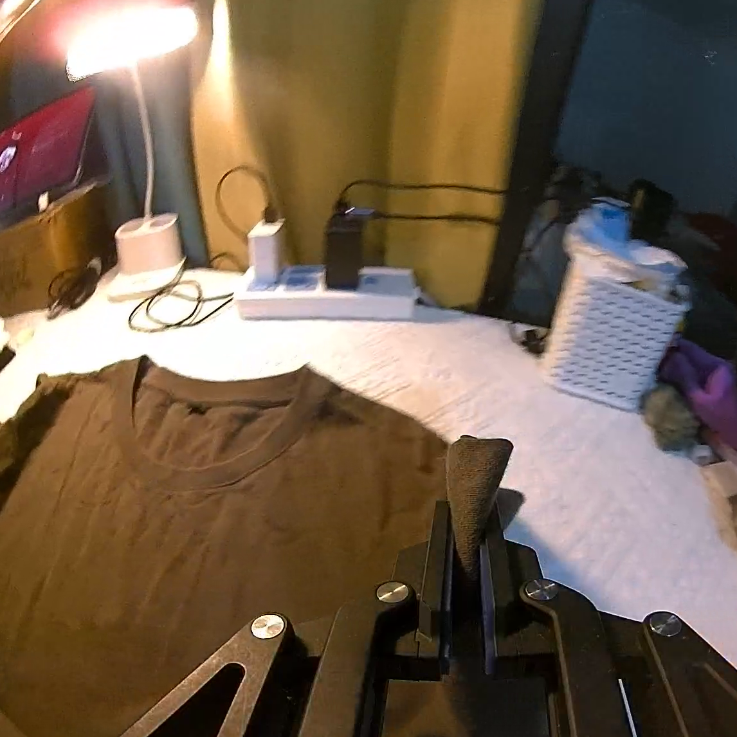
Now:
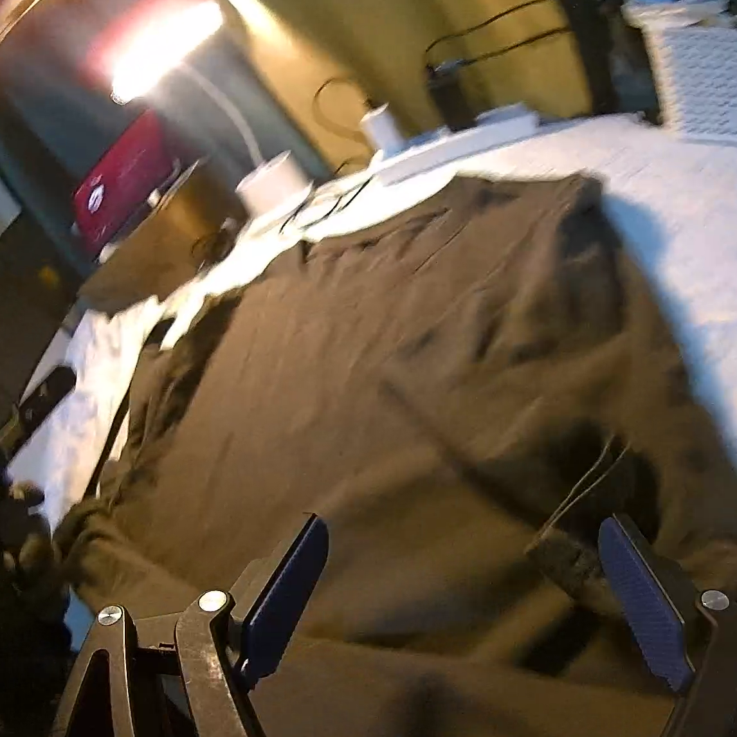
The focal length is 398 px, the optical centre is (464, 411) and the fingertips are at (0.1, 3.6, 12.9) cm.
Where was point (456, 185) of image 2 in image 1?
[302, 380]
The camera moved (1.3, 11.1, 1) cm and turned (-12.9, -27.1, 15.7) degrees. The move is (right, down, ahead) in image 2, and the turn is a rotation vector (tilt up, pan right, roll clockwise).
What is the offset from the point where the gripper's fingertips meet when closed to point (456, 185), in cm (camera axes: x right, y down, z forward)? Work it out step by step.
Match in image 1: (302, 380)
Lens distortion: too large to triangulate
Depth by eye ≈ 28.5 cm
Right of the camera ≈ -0.6 cm
Down from the camera ≈ -18.3 cm
From the fingertips = (right, down, depth) - fingertips = (-0.6, -18.3, 28.5) - (0.1, 3.6, 12.9) = (-0.7, -21.9, 15.6) cm
Would closing now pinch that exact spot? no
